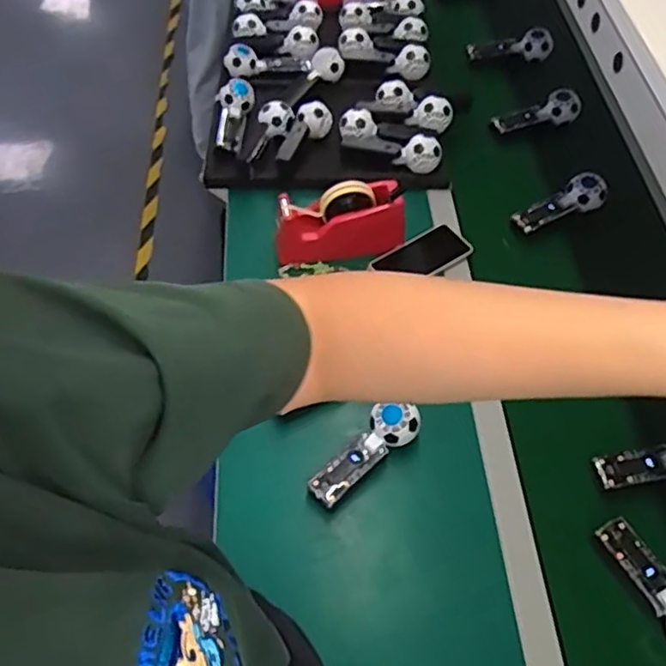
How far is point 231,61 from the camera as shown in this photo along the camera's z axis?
1304 mm

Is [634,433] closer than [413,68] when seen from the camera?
Yes

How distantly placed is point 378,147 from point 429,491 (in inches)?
24.57

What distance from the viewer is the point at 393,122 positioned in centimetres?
119.7

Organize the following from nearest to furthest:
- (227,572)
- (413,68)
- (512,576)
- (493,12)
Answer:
(227,572) < (512,576) < (413,68) < (493,12)

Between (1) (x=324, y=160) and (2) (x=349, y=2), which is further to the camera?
(2) (x=349, y=2)

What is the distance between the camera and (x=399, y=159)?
1149 mm

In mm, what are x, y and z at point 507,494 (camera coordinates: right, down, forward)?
(224, 207, 831)

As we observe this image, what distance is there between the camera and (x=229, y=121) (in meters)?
1.227

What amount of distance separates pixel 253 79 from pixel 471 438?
0.874 metres

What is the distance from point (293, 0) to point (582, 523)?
1.243 metres

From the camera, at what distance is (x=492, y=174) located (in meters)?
1.221

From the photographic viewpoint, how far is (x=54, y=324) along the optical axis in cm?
23.8

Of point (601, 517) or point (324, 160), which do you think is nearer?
point (601, 517)

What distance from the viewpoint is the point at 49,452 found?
22.0 centimetres

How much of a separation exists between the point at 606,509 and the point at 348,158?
71.0cm

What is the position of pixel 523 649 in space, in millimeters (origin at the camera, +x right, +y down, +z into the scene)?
(222, 367, 753)

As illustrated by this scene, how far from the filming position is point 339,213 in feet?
3.335

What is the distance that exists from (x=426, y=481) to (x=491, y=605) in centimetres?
16.2

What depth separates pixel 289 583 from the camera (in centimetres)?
75.9

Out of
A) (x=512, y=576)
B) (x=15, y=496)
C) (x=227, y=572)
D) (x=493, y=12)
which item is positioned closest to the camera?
(x=15, y=496)

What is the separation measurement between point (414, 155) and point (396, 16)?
46.4 cm

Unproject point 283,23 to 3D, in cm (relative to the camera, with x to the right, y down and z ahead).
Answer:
(-10.6, -66.7, 139.8)
